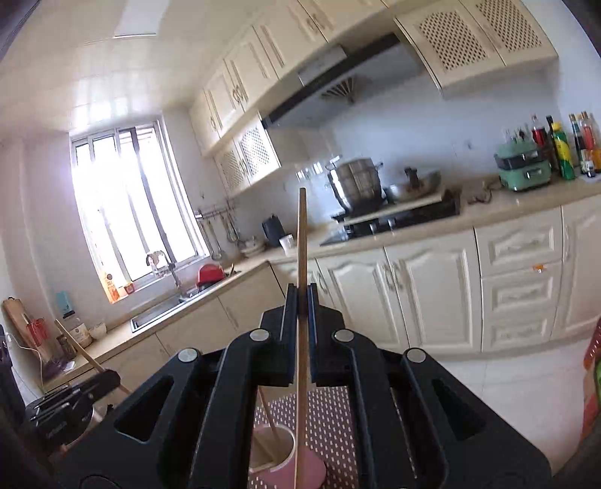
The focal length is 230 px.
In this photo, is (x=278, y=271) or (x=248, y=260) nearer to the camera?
(x=278, y=271)

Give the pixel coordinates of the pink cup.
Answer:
[286,463]

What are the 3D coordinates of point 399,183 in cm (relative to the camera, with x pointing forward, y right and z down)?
(101.0, 45.8, -22.6)

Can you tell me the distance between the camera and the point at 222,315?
4.015 feet

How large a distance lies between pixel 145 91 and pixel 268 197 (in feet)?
5.006

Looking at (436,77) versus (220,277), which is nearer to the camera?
(436,77)

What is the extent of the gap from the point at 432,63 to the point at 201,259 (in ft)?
6.721

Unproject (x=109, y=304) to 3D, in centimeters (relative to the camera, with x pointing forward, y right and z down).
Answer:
(116.0, -136.2, 51.2)

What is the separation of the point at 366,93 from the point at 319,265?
107.8 cm

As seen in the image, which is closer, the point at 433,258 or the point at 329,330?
the point at 329,330

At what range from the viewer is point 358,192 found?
1211 mm

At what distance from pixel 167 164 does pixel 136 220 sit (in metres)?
0.586

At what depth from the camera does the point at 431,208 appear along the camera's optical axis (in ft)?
3.242

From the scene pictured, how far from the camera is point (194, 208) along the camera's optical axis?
181.1cm

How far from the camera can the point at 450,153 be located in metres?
1.095

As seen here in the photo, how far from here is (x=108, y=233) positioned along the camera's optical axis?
1316mm

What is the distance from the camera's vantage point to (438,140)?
111.6 centimetres

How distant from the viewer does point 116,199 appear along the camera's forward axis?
4.630 feet
